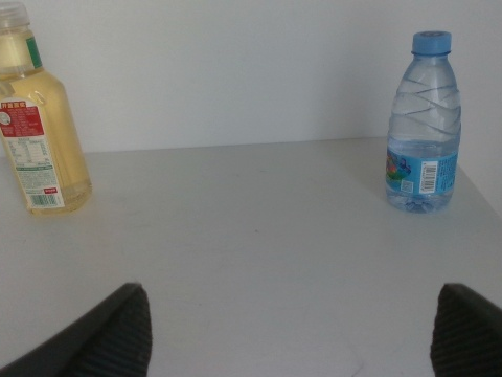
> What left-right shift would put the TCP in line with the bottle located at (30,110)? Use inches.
9.1 inches to the left
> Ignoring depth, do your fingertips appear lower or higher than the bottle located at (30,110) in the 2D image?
lower
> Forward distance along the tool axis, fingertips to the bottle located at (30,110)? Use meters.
0.342 meters
